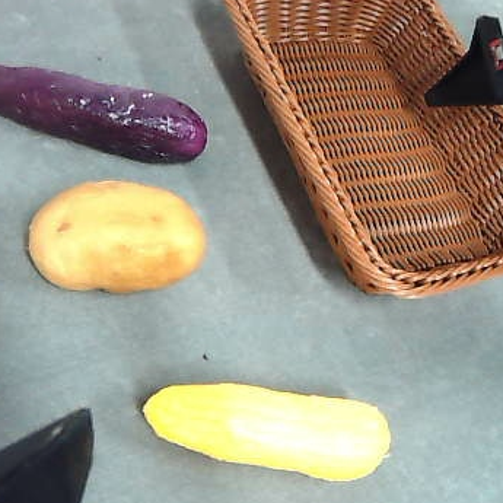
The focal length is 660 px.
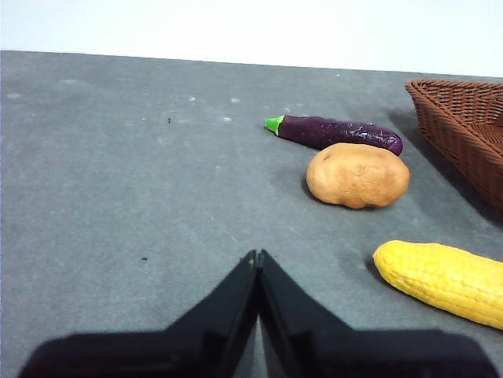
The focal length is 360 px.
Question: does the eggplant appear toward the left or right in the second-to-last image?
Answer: left

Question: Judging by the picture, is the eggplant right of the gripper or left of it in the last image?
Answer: right

